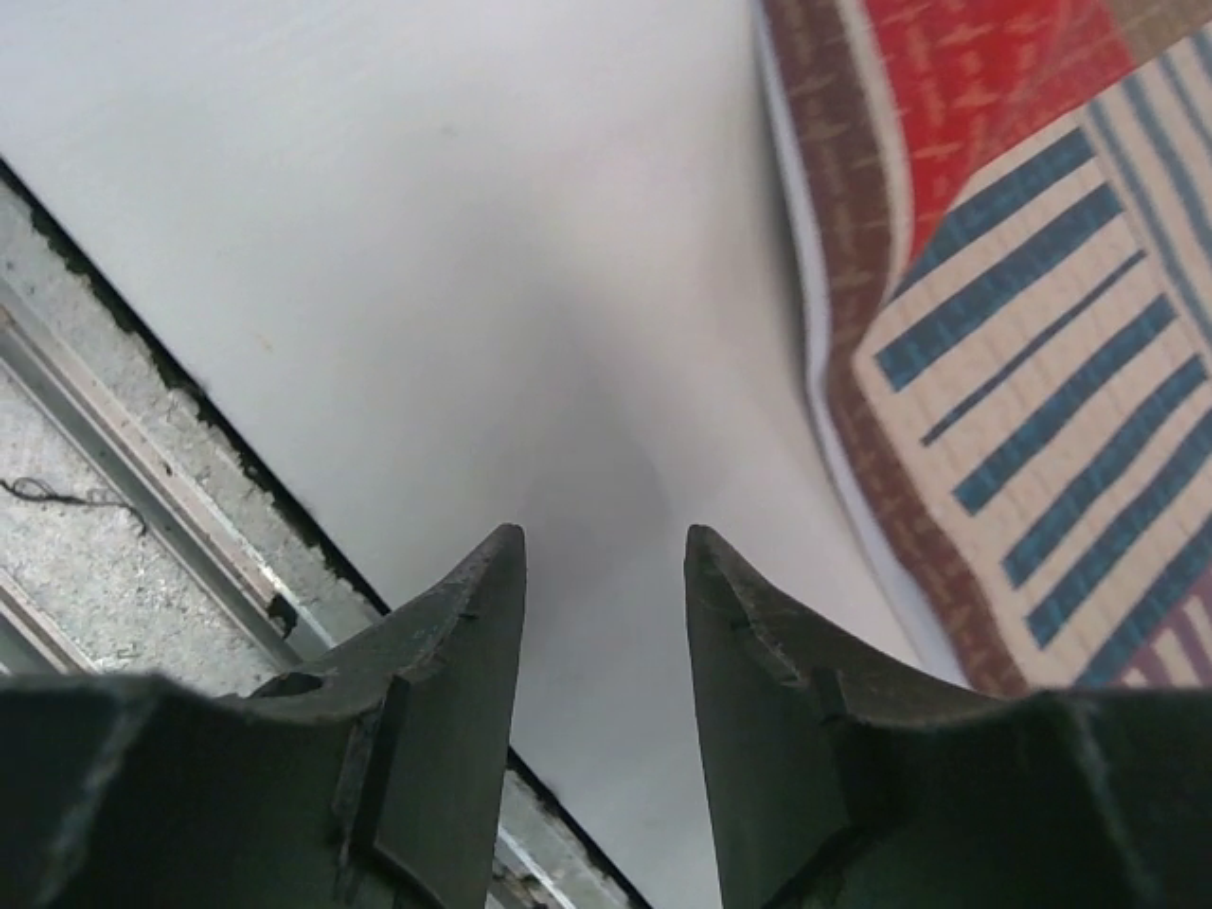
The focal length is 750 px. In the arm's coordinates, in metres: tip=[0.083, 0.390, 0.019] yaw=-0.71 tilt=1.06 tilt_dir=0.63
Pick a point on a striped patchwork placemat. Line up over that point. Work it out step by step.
Striped patchwork placemat: pixel (998, 171)
Spot straight below the gripper: (591, 532)
Error right in the picture ~ 0.131 m
Error up in the picture ~ 0.106 m
Picture right, in the arm's axes = (cos(yaw), sin(yaw)) = (cos(-0.71), sin(-0.71)) = (0.758, -0.652)
Picture up, in the arm's axes = (-sin(yaw), cos(yaw)) = (0.652, 0.758)
Move = error right * picture right + error up * picture up = 0.131 * (0.758, -0.652) + 0.106 * (0.652, 0.758) = (0.168, -0.005) m
Target = tip + move = (0.083, 0.390) + (0.168, -0.005) = (0.251, 0.385) m
Distance to move = sqrt(0.168**2 + (-0.005)**2) = 0.168 m
Lined up before the move (within 0.02 m)? 0.168 >= 0.02, so no
